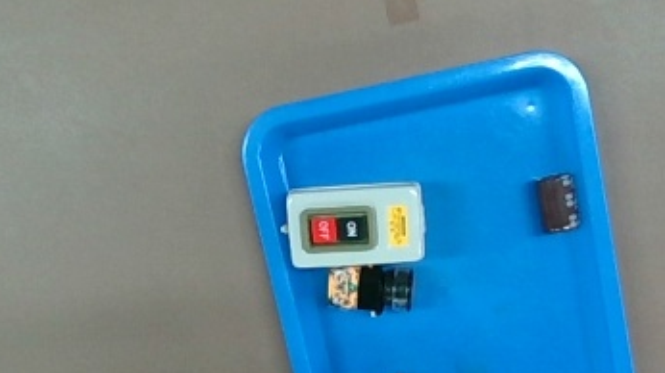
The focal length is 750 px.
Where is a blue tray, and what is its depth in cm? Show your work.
Location: (512, 341)
Edge pixels: (281, 320), (614, 249)
Span in the image = √((614 - 281)² + (320 - 249)²) = 340 px
Physical span ≈ 26.2 cm
Distance from the camera = focal length × physical span / span in the image = 750 × 26.2 / 340 = 57.8 cm
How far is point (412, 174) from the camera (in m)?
0.588
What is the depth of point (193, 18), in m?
0.570
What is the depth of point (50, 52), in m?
0.576
